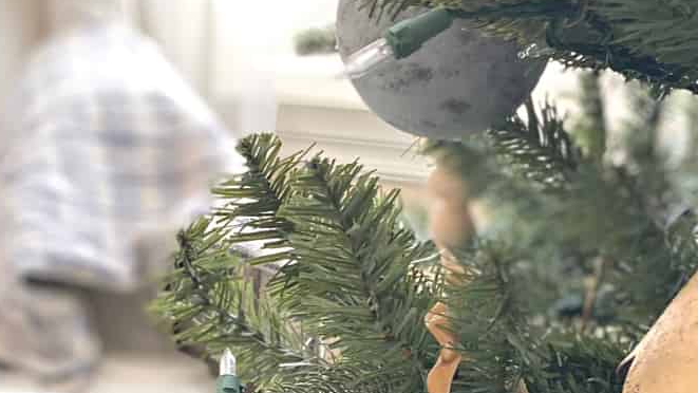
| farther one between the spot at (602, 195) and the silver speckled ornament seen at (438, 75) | The spot at (602, 195) |
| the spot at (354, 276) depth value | 62.7 cm |
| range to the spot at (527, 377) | 66.6 cm |
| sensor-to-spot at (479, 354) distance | 63.7 cm |
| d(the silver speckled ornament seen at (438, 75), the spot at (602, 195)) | 25.6 cm |
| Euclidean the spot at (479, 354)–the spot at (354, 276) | 4.9 cm |
